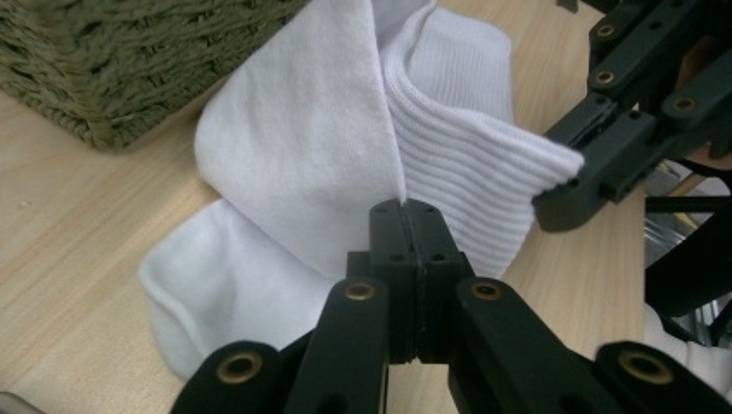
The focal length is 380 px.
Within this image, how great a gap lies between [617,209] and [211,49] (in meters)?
0.223

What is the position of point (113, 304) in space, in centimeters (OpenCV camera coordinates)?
(-7.9, 3.0, 11.6)

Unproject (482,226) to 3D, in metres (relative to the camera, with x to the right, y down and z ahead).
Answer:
(0.034, 0.006, 0.109)

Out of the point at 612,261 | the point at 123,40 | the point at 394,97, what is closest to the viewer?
the point at 394,97

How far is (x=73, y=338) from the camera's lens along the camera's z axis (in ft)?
0.356

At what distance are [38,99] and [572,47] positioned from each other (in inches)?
13.31

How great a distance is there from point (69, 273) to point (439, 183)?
0.118m

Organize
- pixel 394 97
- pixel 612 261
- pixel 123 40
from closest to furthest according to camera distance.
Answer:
1. pixel 394 97
2. pixel 123 40
3. pixel 612 261

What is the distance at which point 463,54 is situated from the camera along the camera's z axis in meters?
0.231

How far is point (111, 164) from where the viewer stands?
139mm

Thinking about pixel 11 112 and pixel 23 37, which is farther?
pixel 11 112

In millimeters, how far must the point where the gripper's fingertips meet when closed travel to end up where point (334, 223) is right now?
20

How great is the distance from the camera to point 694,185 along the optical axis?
4.078 ft

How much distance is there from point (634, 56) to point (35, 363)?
0.654 feet

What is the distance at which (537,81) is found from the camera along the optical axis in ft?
0.835

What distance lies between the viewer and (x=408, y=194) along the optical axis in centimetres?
11.6

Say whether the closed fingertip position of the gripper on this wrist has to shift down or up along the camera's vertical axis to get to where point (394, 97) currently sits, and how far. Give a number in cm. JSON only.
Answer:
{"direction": "up", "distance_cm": 3.6}

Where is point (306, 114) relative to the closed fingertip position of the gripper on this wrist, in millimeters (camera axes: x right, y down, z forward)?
(-29, -37, 5)

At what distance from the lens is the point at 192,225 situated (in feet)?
0.441

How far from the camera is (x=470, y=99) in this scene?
0.704ft

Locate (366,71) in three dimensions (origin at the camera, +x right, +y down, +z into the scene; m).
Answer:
(0.000, -0.034, 0.092)

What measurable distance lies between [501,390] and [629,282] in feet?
0.559

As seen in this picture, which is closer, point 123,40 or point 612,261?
point 123,40

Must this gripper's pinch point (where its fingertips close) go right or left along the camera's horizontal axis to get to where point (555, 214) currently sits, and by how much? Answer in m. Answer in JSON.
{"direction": "right", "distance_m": 0.046}

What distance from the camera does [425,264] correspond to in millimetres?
73

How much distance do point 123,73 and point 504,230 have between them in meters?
0.133

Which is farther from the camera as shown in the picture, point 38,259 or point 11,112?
point 11,112
